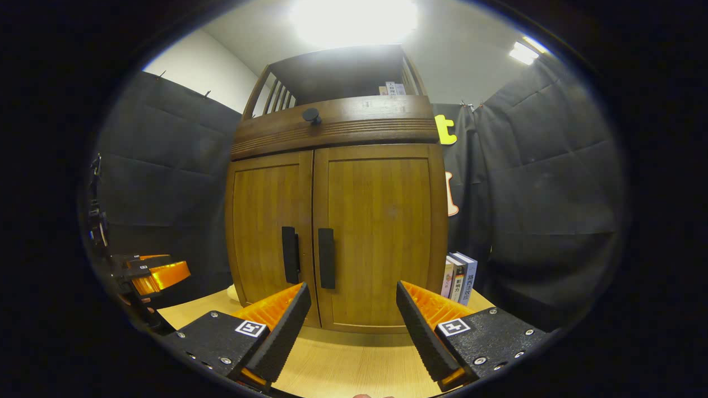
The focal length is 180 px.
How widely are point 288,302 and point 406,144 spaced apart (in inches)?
14.34

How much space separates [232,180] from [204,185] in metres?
0.905

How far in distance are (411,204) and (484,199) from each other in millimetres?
854

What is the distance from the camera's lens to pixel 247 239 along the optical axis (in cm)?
39.8

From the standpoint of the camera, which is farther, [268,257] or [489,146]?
[489,146]

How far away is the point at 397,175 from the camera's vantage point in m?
0.352

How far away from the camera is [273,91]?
2.069 feet

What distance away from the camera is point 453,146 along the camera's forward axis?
3.496ft

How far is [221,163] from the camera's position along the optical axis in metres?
1.101

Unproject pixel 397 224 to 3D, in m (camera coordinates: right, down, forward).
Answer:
(0.086, 0.057, 0.342)

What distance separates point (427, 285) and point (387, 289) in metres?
0.087

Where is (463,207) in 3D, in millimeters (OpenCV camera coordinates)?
(675, 53, 965)

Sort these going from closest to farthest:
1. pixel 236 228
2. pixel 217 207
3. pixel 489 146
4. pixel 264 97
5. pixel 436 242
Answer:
1. pixel 436 242
2. pixel 236 228
3. pixel 264 97
4. pixel 489 146
5. pixel 217 207

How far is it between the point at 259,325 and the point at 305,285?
2.86 inches

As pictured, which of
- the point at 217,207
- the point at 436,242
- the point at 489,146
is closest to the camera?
the point at 436,242

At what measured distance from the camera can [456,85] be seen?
110.9 centimetres

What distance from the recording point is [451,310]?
80 mm

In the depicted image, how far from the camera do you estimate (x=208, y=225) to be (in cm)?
94.3

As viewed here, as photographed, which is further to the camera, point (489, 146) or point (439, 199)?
point (489, 146)

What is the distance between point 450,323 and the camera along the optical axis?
62 millimetres

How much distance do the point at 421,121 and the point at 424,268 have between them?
361mm

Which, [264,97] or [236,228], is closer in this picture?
[236,228]

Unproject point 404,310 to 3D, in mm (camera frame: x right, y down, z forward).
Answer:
(39, 97, 110)
